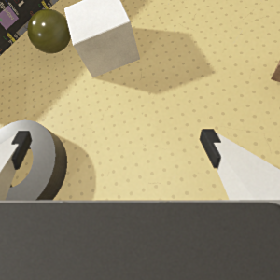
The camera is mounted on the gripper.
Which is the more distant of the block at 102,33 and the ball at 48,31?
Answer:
The ball.
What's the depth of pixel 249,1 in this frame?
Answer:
19.0 cm.
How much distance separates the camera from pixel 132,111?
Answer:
17.5 cm.
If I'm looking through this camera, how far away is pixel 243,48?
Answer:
17.7 cm.
